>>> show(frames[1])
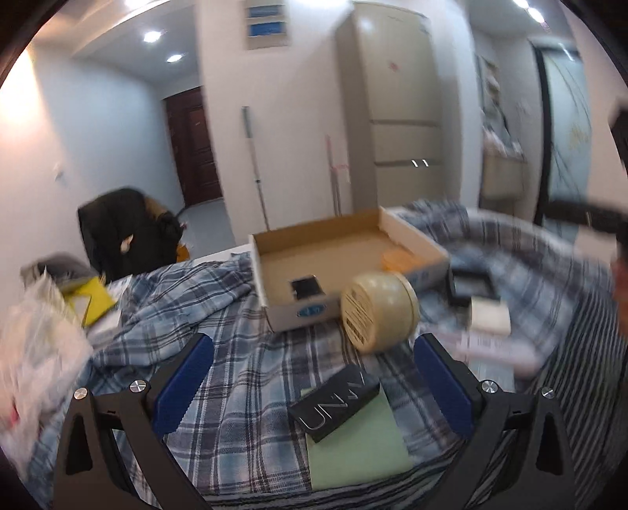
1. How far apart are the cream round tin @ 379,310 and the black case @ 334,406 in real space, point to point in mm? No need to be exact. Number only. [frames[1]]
83
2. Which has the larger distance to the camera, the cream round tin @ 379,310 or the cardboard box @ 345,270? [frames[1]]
cardboard box
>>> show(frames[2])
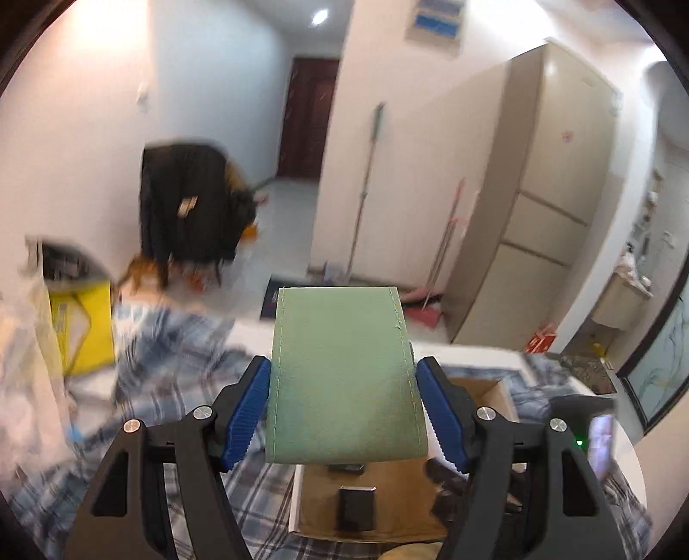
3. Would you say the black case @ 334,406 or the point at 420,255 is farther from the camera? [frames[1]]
point at 420,255
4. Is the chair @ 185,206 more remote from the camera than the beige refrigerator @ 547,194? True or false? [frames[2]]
True.
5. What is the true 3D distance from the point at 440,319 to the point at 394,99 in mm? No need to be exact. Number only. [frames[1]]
1324
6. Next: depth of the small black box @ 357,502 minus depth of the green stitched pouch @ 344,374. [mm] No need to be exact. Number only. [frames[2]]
51
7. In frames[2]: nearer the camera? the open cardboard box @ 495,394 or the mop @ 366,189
open cardboard box
